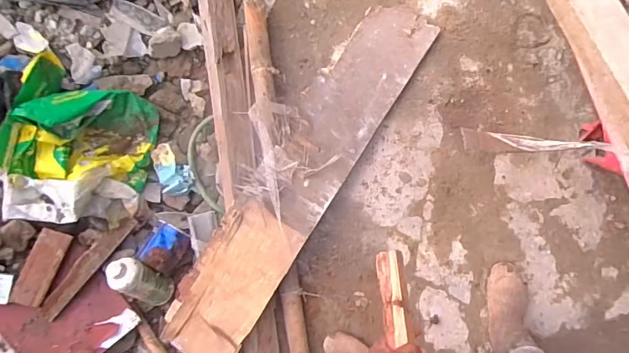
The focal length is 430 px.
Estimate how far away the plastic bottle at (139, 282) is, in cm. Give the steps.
Edges: (108, 264), (169, 300)
True size ≈ 19.7 cm
Size in the image = sqrt((169 - 108)^2 + (300 - 264)^2) = 71 px
Distance = focal length * true size / size in the image = 430 * 19.7 / 71 = 119.3 cm
